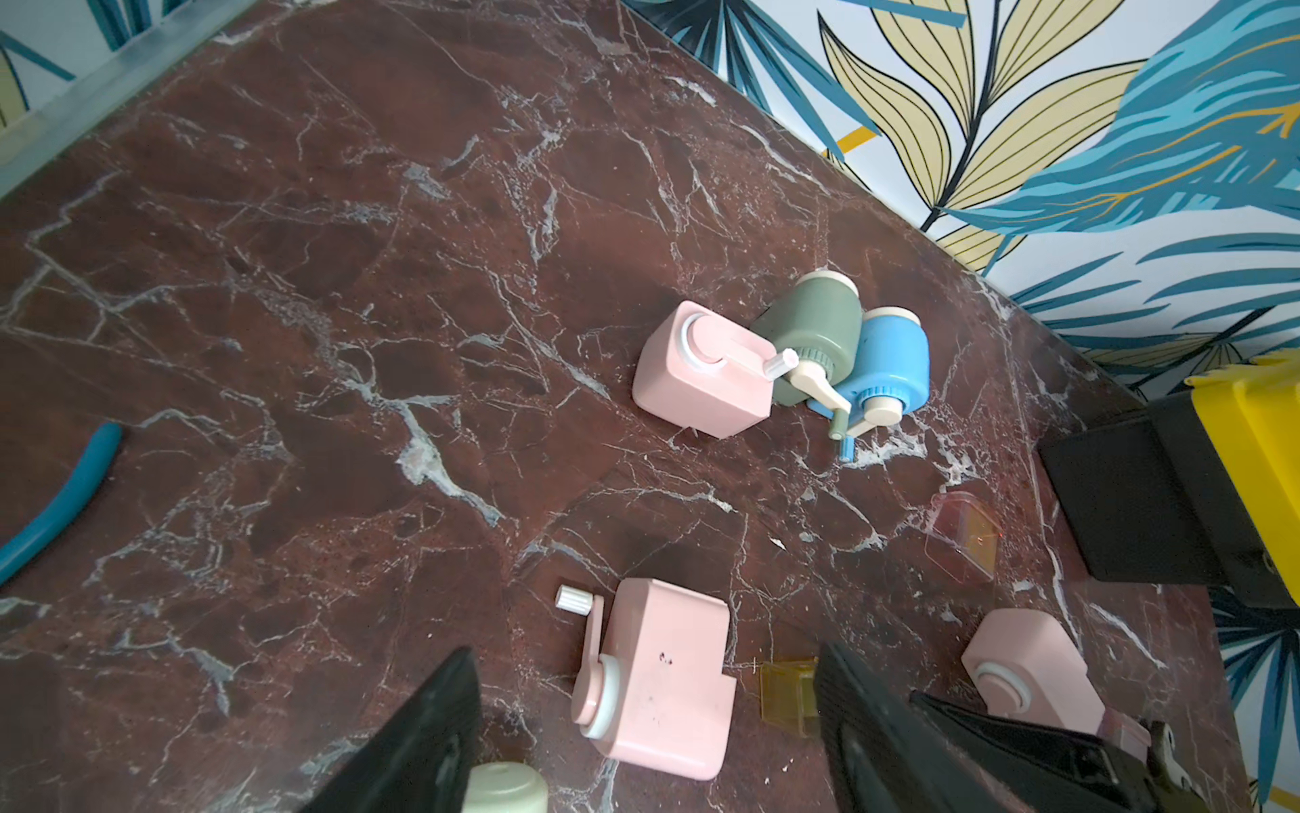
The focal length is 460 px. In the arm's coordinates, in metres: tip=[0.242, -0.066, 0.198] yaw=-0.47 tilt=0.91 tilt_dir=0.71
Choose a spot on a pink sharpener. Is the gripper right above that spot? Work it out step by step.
Pink sharpener: at (652, 692)
Where the gripper would land: (500, 611)
Error right in the picture ~ 0.065 m
Error up in the picture ~ -0.033 m
Picture right, in the arm's axes = (cos(yaw), sin(yaw)) = (cos(-0.47), sin(-0.47)) = (0.892, -0.453)
Picture up, in the arm's axes = (-sin(yaw), cos(yaw)) = (0.453, 0.892)
Move = error right * picture right + error up * picture up = 0.065 * (0.892, -0.453) + (-0.033) * (0.453, 0.892) = (0.043, -0.059) m
Goal = tip + move = (0.242, -0.066) + (0.043, -0.059) = (0.285, -0.125) m
Distance to move = sqrt(0.043**2 + (-0.059)**2) = 0.073 m
Lined up (within 0.02 m)? 0.073 >= 0.02, so no
